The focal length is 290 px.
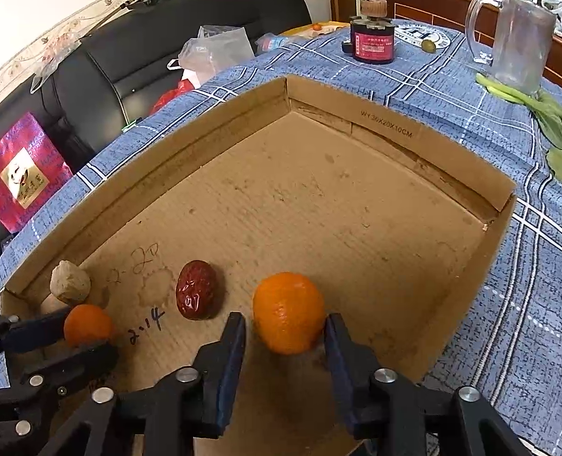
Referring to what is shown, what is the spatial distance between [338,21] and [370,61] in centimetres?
115.7

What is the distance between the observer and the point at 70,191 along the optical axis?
222mm

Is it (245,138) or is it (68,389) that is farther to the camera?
(245,138)

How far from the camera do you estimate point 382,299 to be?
0.137m

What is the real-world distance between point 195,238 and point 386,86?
0.254 meters

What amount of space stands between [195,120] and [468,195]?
201 millimetres

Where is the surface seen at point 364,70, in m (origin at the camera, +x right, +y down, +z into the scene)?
(0.097, -0.187, 0.289)

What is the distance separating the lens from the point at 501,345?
4.37 inches

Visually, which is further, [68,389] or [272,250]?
[272,250]

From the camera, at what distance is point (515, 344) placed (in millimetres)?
109

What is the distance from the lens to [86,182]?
22.7 cm

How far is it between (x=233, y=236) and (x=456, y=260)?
0.135 meters

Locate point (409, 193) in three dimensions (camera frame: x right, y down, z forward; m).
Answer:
(0.086, -0.024, 0.176)

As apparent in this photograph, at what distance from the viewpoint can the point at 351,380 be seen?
0.240 feet

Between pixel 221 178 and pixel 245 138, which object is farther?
pixel 245 138

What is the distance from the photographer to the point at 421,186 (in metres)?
0.179

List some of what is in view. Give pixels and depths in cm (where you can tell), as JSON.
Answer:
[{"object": "shallow cardboard box", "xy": [440, 149], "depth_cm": 15.7}, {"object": "glass jug", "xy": [514, 43]}, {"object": "dark jar", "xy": [373, 36], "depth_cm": 28.2}, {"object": "red date", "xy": [194, 288], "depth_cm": 13.4}]

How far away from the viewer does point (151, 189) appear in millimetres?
201
